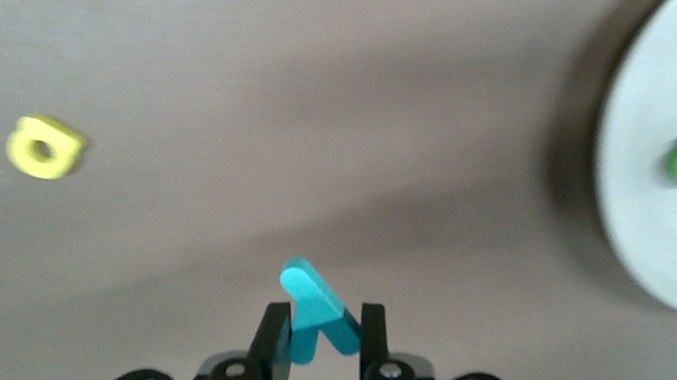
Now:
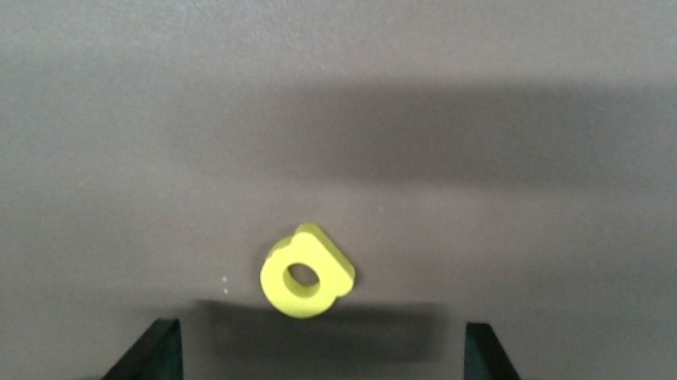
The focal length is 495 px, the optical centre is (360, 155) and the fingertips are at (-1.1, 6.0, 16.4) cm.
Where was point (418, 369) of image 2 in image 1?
[141, 207]
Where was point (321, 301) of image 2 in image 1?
[60, 165]
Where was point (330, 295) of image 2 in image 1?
[66, 160]
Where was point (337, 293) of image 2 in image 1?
[73, 158]
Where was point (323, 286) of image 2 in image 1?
[59, 154]
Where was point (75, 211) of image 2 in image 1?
out of view
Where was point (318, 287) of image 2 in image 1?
[55, 155]
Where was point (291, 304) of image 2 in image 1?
[38, 169]
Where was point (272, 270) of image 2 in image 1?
[17, 147]
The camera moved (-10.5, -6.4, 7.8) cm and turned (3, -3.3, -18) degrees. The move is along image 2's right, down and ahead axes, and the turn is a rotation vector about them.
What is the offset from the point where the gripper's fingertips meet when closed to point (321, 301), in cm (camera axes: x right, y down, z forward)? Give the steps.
Same point in image 1: (60, 165)
Lens distortion: small
Without the rotation = (60, 165) rotated by (-3, 3.3, 18) degrees = (105, 104)
Shift in x = 105 − 321 = -216 px
Pixels from centre = 105 − 360 = -255 px
Depth = (focal length × move right − pixels from centre × move ahead) ÷ shift = (495 × (-10.5) − (-255) × 7.8) ÷ (-216) = (-5197.5 − (-1989)) ÷ (-216) = -3208.5 ÷ (-216) = 14.9 cm
Right of the camera = (x − centre x) × depth ÷ focal length = (321 − 360) × 14.9 ÷ 495 = -1.2 cm
Down from the camera = (y − centre y) × depth ÷ focal length = (301 − 155) × 14.9 ÷ 495 = 4.4 cm
From the fingertips = (right, down, depth) − fingertips = (-1.2, 4.4, 14.9) − (-1.1, 6.0, 16.4) = (-0.1, -1.6, -1.5) cm
Between the fingers? maybe
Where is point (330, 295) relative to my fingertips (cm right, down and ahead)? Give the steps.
Same point in image 1: (66, 160)
Lens distortion: small
Without the rotation = (66, 160) rotated by (-3, 3.3, 18) degrees = (112, 101)
Shift in x = 112 − 330 = -218 px
Pixels from centre = 112 − 360 = -248 px
Depth = (focal length × move right − pixels from centre × move ahead) ÷ shift = (495 × (-10.5) − (-248) × 7.8) ÷ (-218) = (-5197.5 − (-1934.4)) ÷ (-218) = -3263.1 ÷ (-218) = 15.0 cm
Right of the camera = (x − centre x) × depth ÷ focal length = (330 − 360) × 15.0 ÷ 495 = -0.9 cm
Down from the camera = (y − centre y) × depth ÷ focal length = (295 − 155) × 15.0 ÷ 495 = 4.2 cm
From the fingertips = (right, down, depth) − fingertips = (-0.9, 4.2, 15.0) − (-1.1, 6.0, 16.4) = (0.2, -1.8, -1.4) cm
Between the fingers? no
